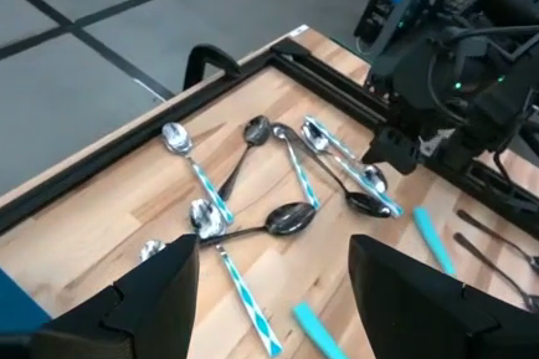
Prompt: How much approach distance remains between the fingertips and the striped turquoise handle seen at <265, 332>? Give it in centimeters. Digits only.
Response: 25.8

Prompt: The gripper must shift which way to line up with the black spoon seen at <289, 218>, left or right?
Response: right

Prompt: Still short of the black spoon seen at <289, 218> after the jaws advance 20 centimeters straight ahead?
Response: yep

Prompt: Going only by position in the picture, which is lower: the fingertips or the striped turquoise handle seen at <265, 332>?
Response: the striped turquoise handle seen at <265, 332>

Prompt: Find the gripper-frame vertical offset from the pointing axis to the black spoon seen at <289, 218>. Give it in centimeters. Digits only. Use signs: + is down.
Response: 16.8

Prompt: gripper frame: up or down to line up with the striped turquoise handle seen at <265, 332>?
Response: down

